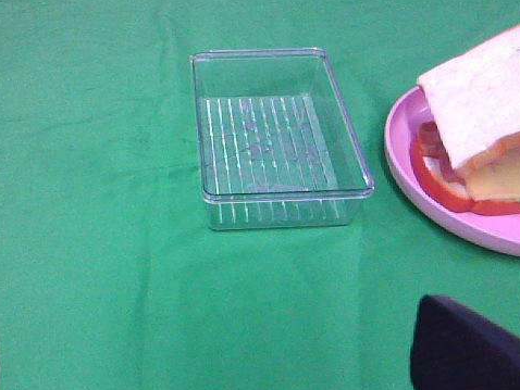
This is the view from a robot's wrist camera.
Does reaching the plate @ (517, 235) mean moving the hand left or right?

Right.

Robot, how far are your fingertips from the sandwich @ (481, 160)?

38.6 cm.

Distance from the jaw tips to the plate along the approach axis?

29.3 cm.

